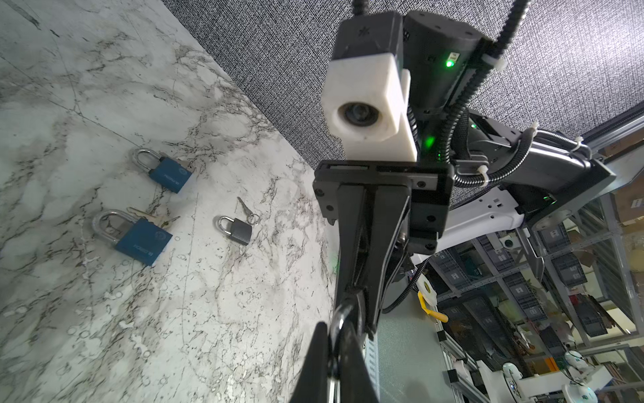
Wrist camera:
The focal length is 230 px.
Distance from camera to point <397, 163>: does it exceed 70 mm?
yep
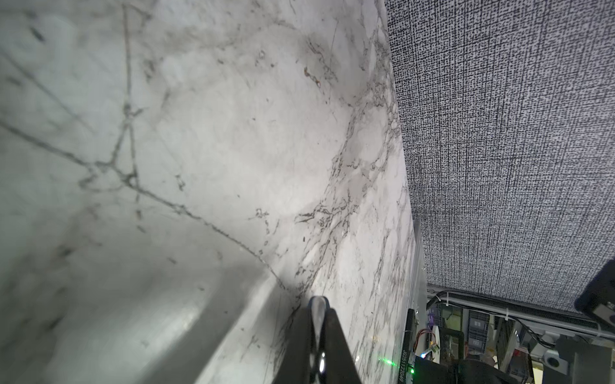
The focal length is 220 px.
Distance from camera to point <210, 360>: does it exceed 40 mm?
yep
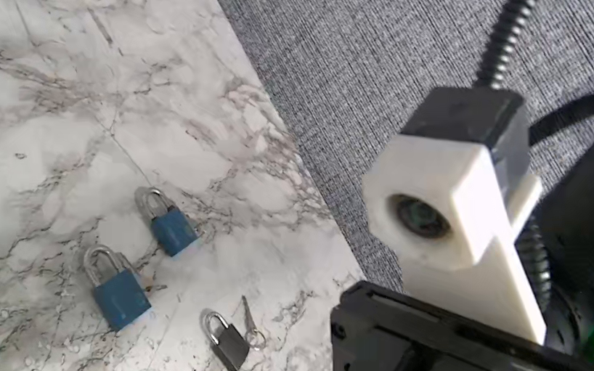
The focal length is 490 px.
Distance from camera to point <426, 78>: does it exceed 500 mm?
yep
